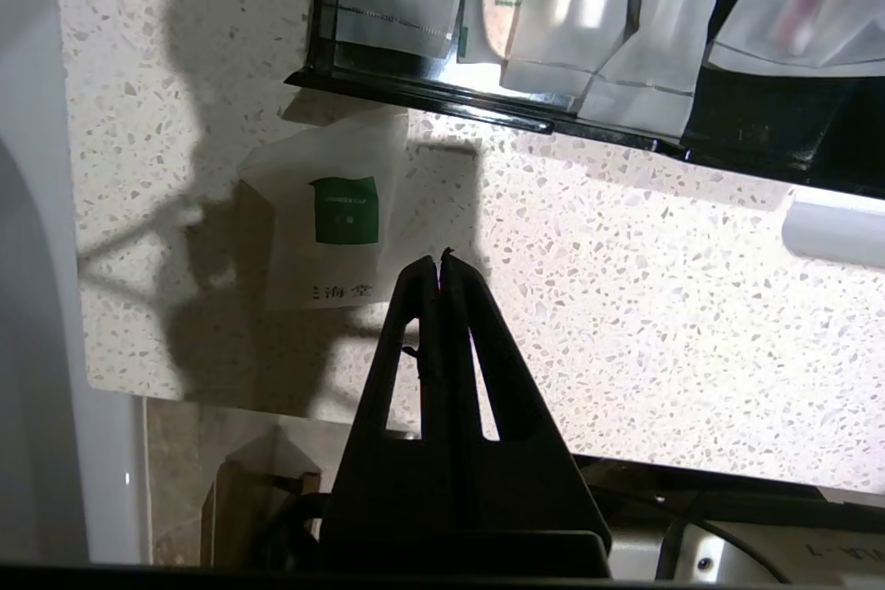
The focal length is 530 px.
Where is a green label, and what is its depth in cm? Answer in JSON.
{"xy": [345, 197], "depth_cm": 20.9}
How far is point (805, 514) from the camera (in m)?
0.401
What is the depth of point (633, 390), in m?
0.276
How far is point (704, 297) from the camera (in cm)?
25.5
